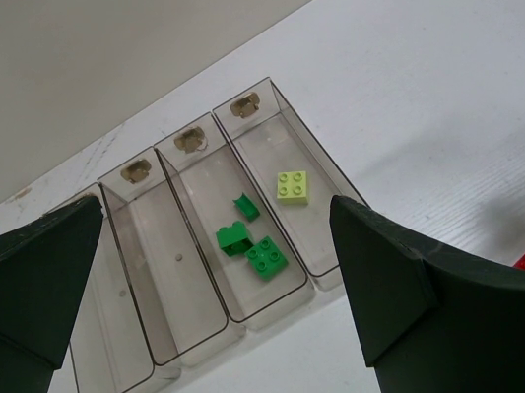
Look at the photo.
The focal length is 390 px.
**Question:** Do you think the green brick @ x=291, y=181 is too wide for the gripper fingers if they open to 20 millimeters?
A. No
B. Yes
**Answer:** B.

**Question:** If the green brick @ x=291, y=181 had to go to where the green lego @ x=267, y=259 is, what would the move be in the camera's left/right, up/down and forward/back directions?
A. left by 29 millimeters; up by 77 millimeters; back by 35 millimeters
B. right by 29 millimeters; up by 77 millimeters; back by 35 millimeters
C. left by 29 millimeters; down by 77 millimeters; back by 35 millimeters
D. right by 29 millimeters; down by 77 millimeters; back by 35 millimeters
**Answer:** C.

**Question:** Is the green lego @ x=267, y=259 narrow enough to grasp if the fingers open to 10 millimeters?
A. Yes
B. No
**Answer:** B.

